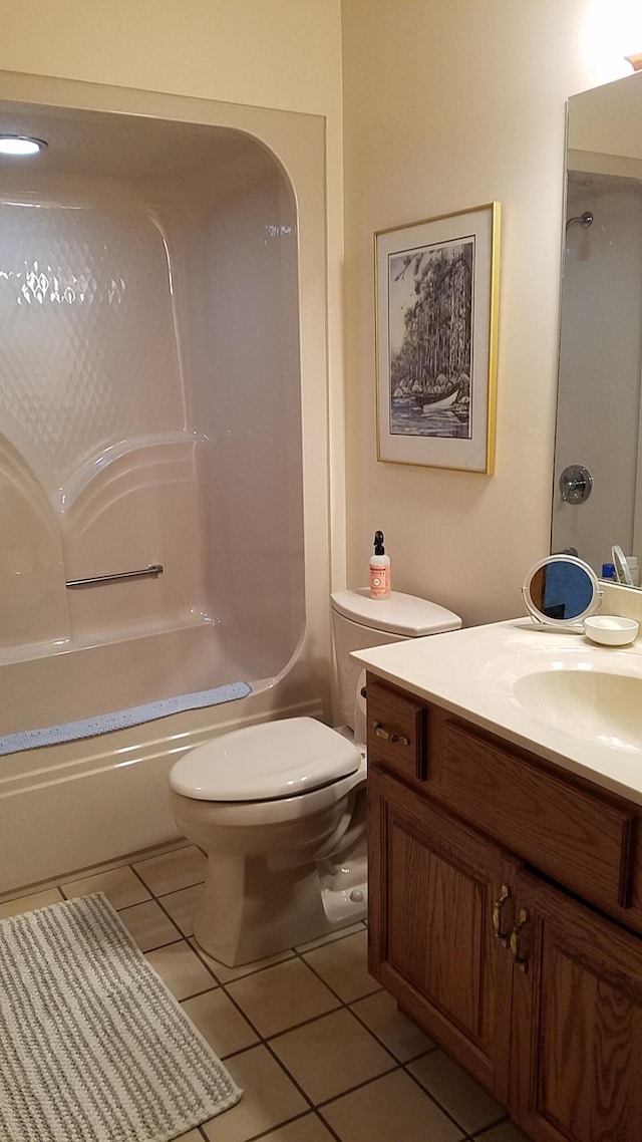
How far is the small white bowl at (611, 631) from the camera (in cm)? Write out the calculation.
Opposite edges: (583, 628), (638, 634)
Actual size ≈ 10.7 cm
Size in the image = √((638 - 583)² + (634 - 628)²) = 55 px
Focal length ≈ 890 px
Depth = focal length × actual size / size in the image = 890 × 10.7 / 55 = 173.1 cm
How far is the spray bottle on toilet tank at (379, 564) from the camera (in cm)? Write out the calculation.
Opposite edges: (380, 530), (379, 599)
Actual size ≈ 18.4 cm
Size in the image = √((380 - 379)² + (599 - 530)²) = 69 px
Depth = focal length × actual size / size in the image = 890 × 18.4 / 69 = 237.3 cm
